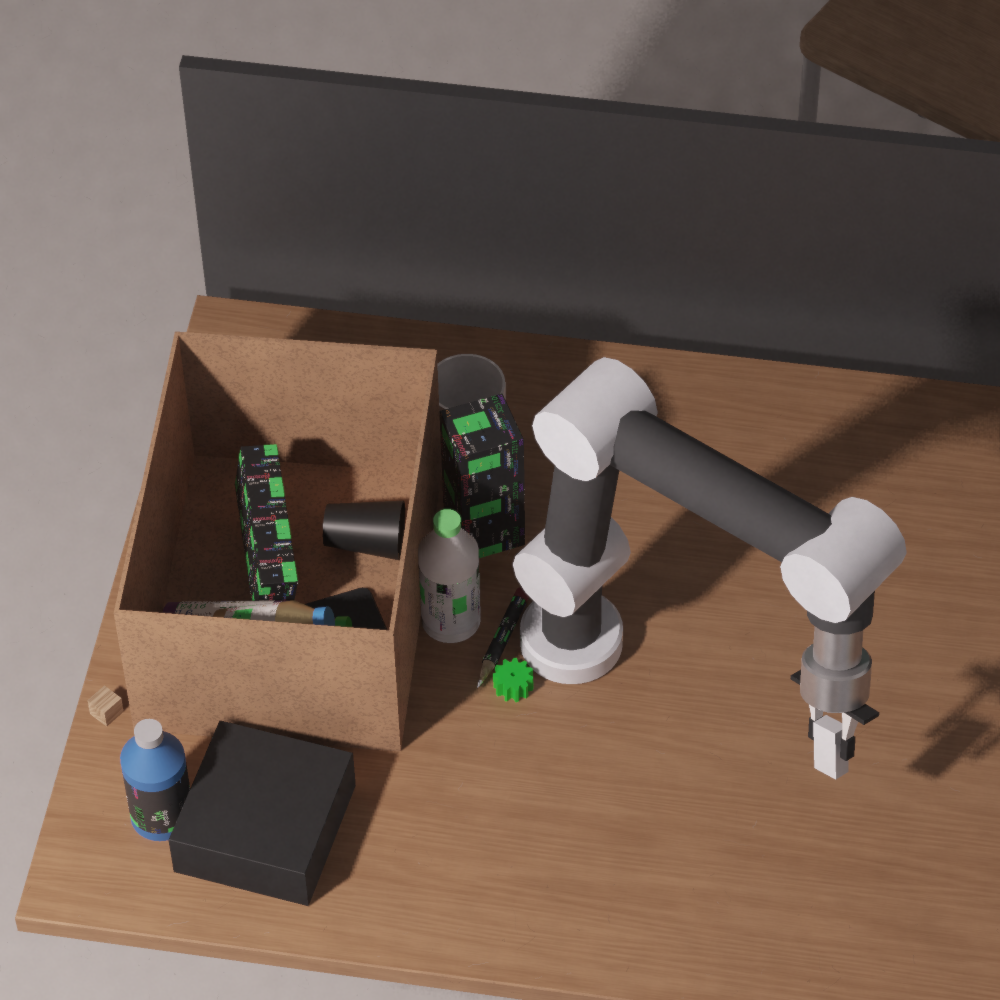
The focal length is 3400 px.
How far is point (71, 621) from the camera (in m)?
4.93
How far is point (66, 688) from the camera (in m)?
4.86
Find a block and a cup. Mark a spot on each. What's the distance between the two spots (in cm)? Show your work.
Block: pixel (828, 747), depth ≈ 359.4 cm
Cup: pixel (366, 527), depth ≈ 388.7 cm
Difference across the image ≈ 55.0 cm
Depth difference = 388.7 − 359.4 = 29.3 cm
Total distance = √(difference across the image² + depth difference²) = √(55.0² + 29.3²) = 62.3 cm
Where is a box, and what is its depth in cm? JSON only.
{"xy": [484, 472], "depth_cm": 381.6}
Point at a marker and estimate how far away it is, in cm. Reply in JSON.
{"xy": [503, 633], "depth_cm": 384.8}
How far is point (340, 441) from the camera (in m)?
3.98
